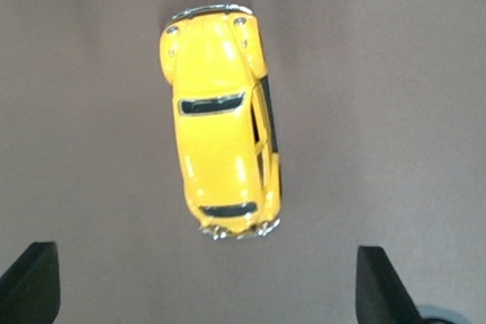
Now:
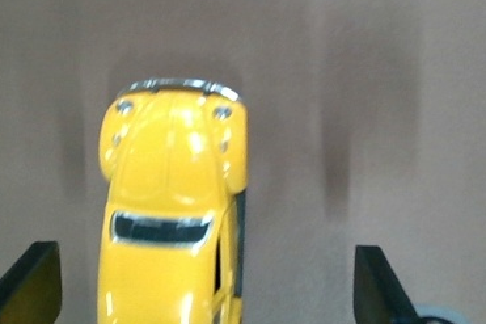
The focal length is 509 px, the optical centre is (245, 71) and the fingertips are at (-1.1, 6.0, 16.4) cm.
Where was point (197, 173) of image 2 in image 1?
[229, 65]
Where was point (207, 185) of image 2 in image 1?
[237, 71]
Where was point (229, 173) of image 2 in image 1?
[253, 63]
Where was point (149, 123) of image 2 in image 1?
[192, 38]
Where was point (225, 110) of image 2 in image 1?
[242, 20]
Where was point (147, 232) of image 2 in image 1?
[203, 107]
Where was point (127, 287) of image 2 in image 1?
[197, 146]
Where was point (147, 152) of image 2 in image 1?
[194, 57]
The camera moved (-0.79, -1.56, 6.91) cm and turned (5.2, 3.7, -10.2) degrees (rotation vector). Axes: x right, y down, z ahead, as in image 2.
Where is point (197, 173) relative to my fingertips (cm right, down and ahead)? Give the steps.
In image 1: (229, 65)
Lens distortion: small
Corrected for the turn = (229, 65) rotated by (-5.2, -3.7, 10.2) degrees = (193, 105)
Shift in y = 105 - 173 = -68 px
Pixels from centre = 105 - 71 = 34 px
Depth = (focal length × move down - pixels from centre × move ahead) / shift = (509 × (-1.56) - 34 × 6.91) / (-68) = (-794.04 - 234.94) / (-68) = -1028.98 / (-68) = 15.1 cm
Right of the camera = (x - centre x) × depth / focal length = (197 - 245) × 15.1 / 509 = -1.4 cm
Down from the camera = (y - centre y) × depth / focal length = (173 - 71) × 15.1 / 509 = 3.0 cm
From the fingertips = (right, down, depth) - fingertips = (-1.4, 3.0, 15.1) - (-1.1, 6.0, 16.4) = (-0.3, -3.0, -1.3) cm
Would the fingertips close on that exact spot? no
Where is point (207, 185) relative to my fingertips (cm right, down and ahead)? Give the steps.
In image 1: (237, 71)
Lens distortion: small
Corrected for the turn = (237, 71) rotated by (-5.2, -3.7, 10.2) degrees = (200, 113)
Shift in y = 113 - 185 = -72 px
Pixels from centre = 113 - 71 = 42 px
Depth = (focal length × move down - pixels from centre × move ahead) / shift = (509 × (-1.56) - 42 × 6.91) / (-72) = (-794.04 - 290.22) / (-72) = -1084.26 / (-72) = 15.1 cm
Right of the camera = (x - centre x) × depth / focal length = (207 - 245) × 15.1 / 509 = -1.1 cm
Down from the camera = (y - centre y) × depth / focal length = (185 - 71) × 15.1 / 509 = 3.4 cm
From the fingertips = (right, down, depth) - fingertips = (-1.1, 3.4, 15.1) - (-1.1, 6.0, 16.4) = (0.0, -2.6, -1.3) cm
Would the fingertips close on that exact spot? no
